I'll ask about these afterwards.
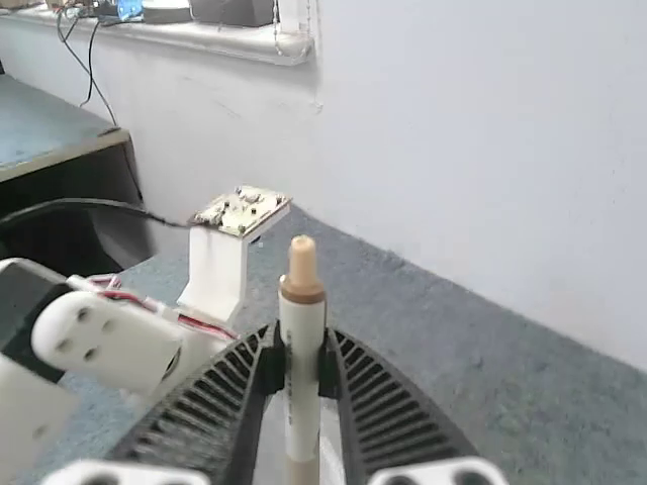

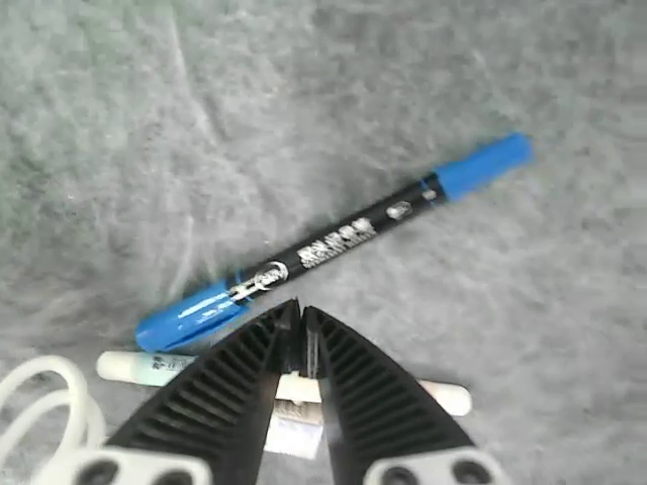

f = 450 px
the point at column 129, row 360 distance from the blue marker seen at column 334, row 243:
3.5 inches.
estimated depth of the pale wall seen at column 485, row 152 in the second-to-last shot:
18.2 inches.
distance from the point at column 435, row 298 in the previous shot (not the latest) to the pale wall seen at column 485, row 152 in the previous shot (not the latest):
7.0 inches.
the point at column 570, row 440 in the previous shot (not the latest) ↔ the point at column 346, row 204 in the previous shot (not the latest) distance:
15.2 inches.
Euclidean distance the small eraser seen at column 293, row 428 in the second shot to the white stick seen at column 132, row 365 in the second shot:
2.5 inches.
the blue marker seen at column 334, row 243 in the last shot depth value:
5.8 inches.
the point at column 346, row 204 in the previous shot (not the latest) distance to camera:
25.4 inches.
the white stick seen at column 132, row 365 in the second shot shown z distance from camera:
6.6 inches.
